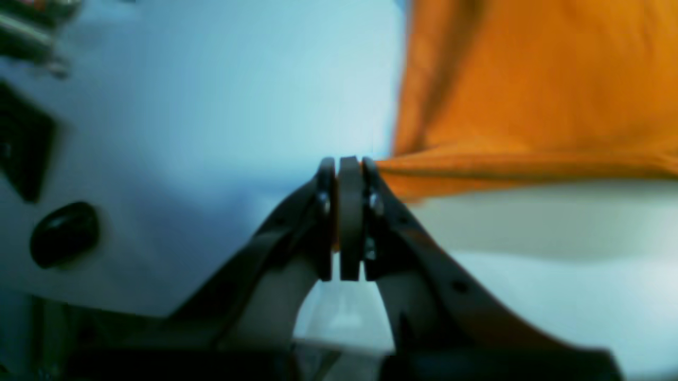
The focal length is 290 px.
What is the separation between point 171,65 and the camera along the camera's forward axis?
1.153 feet

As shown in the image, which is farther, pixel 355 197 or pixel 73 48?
pixel 73 48

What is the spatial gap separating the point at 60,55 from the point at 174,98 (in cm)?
23.2

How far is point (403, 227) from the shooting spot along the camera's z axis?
0.267 feet

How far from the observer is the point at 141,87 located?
0.361m

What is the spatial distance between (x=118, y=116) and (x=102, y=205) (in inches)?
4.55

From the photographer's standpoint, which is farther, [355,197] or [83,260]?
[83,260]

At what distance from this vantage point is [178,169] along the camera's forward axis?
334 millimetres

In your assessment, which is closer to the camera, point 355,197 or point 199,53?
point 355,197

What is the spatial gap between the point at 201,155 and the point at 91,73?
0.228 m

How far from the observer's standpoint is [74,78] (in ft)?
1.296

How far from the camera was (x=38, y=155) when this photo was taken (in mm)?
391

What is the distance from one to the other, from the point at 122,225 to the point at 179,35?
242 mm

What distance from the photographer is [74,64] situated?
39.8cm

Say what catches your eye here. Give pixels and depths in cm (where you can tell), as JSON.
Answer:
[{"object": "bright orange cloth t-shirt", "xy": [530, 96]}, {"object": "off-white table", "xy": [213, 106], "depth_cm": 33.0}]

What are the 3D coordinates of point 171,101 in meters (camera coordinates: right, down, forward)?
(-0.210, -0.112, 0.347)

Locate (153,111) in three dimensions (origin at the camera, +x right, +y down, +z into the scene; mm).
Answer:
(-236, -101, 353)

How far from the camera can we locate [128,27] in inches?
14.73
